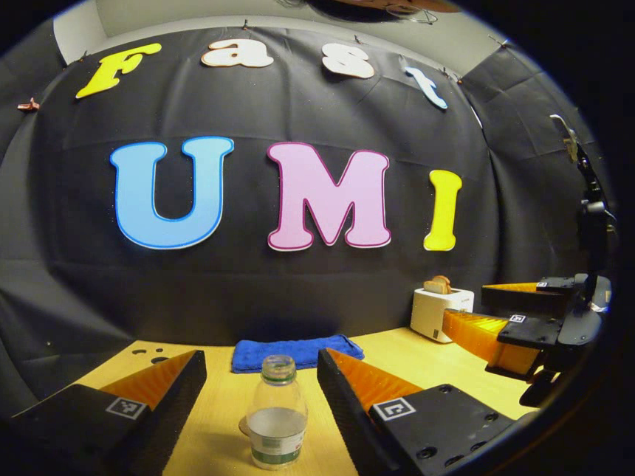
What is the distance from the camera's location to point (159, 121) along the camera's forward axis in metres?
0.459

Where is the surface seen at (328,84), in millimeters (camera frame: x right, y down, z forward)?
(72, -548, 611)

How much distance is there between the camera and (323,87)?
60.5 cm

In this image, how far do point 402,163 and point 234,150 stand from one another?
0.502m

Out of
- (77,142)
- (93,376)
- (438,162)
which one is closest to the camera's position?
(93,376)

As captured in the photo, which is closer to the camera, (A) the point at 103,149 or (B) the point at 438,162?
(A) the point at 103,149

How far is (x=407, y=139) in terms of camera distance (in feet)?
2.296

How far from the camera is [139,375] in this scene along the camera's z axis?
0.263 feet

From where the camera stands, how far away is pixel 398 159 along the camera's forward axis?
686mm

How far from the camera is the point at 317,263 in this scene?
0.611 metres

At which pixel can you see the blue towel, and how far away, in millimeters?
[296, 351], 555 millimeters

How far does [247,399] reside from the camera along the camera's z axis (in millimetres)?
347

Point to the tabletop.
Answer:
[219,432]

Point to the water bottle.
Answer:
(277, 412)

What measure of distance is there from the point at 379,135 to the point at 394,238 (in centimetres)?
35.5

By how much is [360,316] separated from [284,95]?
76.1 centimetres

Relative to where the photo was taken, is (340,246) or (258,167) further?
(340,246)

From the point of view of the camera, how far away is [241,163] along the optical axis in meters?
0.536

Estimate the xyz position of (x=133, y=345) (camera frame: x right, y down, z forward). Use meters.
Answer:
(-0.515, 0.365, 0.474)

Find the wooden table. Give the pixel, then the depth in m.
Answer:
[434, 359], 0.500 m

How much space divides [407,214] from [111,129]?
0.924 metres
